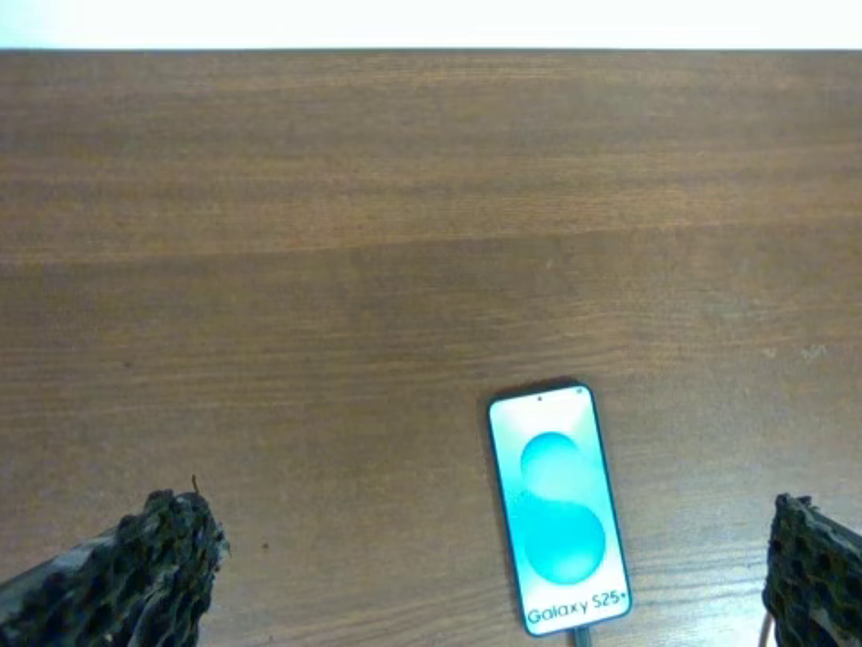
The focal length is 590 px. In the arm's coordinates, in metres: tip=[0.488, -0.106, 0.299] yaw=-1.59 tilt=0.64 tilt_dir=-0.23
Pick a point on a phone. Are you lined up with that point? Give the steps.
Phone: pixel (557, 496)
Where the gripper would land, going straight down: (429, 451)
Gap right in the picture ≈ 0.088 m
Gap up in the picture ≈ -0.030 m
Picture right, in the arm's axes = (cos(yaw), sin(yaw)) = (cos(-1.59), sin(-1.59)) = (-0.019, -1.000)
Picture up, in the arm's axes = (-sin(yaw), cos(yaw)) = (1.000, -0.019)
Move = gap right · picture right + gap up · picture up = 0.088 · (-0.019, -1.000) + (-0.030) · (1.000, -0.019) = (-0.032, -0.087) m
New position = tip + move = (0.488, -0.106) + (-0.032, -0.087) = (0.456, -0.193) m
Length of the move = √((-0.032)² + (-0.087)²) = 0.093 m
Lined up (within 0.02 m)? 0.093 ≥ 0.02, so no
